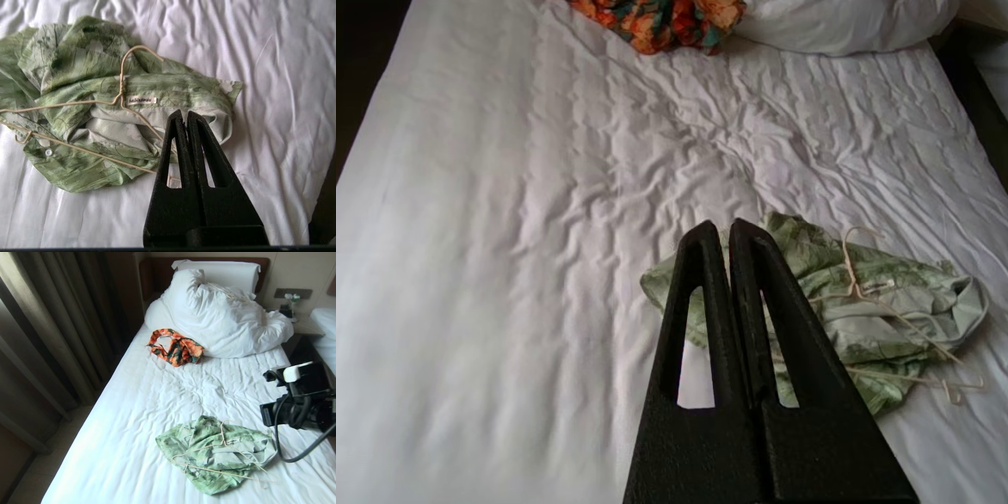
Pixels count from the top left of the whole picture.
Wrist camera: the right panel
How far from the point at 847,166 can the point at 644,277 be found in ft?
1.641

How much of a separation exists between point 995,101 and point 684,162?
148.3 centimetres

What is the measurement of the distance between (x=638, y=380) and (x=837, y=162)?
0.589 meters

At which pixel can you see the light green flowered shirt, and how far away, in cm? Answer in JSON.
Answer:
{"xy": [881, 340], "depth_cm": 73.3}

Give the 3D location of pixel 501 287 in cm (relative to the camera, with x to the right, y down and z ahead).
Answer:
(-20.8, 4.4, 67.4)

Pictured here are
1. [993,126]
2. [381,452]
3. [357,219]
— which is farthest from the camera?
[993,126]

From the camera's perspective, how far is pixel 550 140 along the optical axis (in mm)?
849

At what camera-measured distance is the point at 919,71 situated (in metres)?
1.293

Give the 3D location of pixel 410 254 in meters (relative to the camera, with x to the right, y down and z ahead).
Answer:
(-0.315, 0.003, 0.665)

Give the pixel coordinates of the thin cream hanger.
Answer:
(849, 265)

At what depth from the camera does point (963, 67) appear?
79.83 inches

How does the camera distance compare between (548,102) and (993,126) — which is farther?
(993,126)

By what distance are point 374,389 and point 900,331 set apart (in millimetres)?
661

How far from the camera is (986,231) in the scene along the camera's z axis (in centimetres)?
99.8

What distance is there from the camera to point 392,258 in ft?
2.148

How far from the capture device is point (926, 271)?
2.704ft

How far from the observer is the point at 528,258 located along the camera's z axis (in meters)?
0.712

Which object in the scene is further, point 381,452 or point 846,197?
point 846,197

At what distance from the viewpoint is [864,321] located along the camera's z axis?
0.749 meters

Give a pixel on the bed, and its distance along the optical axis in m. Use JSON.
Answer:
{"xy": [511, 248], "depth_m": 0.713}
